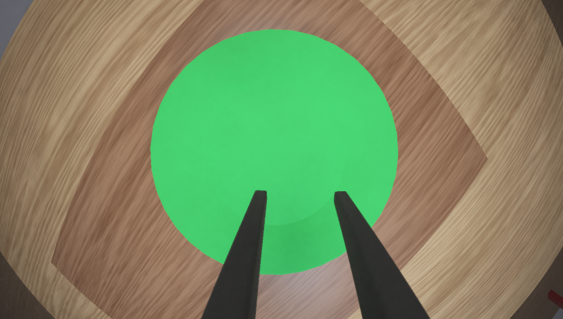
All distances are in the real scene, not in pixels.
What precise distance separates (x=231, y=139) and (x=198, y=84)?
0.197 feet

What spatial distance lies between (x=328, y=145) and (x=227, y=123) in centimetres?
9.7

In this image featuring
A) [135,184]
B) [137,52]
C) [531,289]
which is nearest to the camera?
[137,52]

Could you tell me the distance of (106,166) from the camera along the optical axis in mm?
232

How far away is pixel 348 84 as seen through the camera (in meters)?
0.218

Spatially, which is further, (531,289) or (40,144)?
(531,289)

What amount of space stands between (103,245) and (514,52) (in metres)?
0.628

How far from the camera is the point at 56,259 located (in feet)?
0.814

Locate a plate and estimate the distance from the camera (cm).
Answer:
(274, 142), 23.3 cm

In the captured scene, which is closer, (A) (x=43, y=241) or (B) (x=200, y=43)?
(B) (x=200, y=43)

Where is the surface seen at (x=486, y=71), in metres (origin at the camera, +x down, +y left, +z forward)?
(-0.115, -0.267, 0.235)

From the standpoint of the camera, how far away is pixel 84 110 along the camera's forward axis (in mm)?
220

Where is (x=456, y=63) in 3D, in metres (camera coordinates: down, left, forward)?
(-0.114, -0.208, 0.232)

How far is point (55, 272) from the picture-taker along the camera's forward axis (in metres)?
0.252

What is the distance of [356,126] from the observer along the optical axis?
0.229 metres

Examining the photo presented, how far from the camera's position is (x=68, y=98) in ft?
0.709

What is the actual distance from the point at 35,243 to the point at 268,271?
376mm

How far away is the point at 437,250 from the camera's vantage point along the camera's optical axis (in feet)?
0.889
